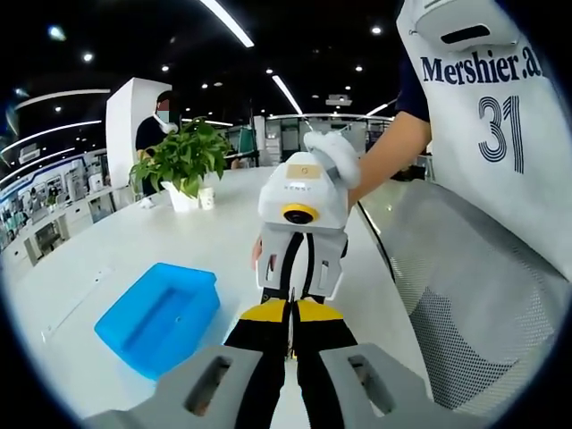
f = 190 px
[INFO] lens-to-point at column 249, row 114 distance: 1763 mm
[INFO] Euclidean the point at column 382, row 114–the point at column 315, row 169: 5988 mm
[INFO] the point at column 382, row 114 vs the point at column 348, row 168 nearer: the point at column 348, row 168
[INFO] camera range to the point at column 366, row 123: 4676 mm
[INFO] the point at column 361, row 299 ↔ the point at column 348, row 168 distance: 190 mm
[INFO] the point at column 404, row 207 depth estimate: 327 mm
[INFO] sensor-to-point at column 315, row 169 distance: 143 mm
[INFO] the point at column 361, row 299 camera distance: 238 mm
